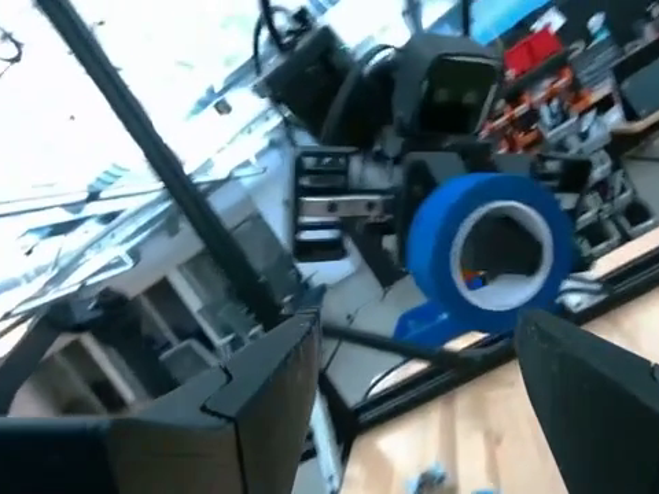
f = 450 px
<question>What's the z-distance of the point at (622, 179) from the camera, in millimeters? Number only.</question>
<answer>1988</answer>
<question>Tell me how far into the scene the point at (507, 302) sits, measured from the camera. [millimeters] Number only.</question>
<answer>167</answer>
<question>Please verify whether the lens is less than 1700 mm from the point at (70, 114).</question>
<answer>no</answer>
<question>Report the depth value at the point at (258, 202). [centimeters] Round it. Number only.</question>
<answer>477</answer>
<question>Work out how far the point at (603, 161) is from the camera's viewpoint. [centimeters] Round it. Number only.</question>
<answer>195</answer>
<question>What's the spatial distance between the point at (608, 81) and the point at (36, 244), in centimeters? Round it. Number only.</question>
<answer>510</answer>
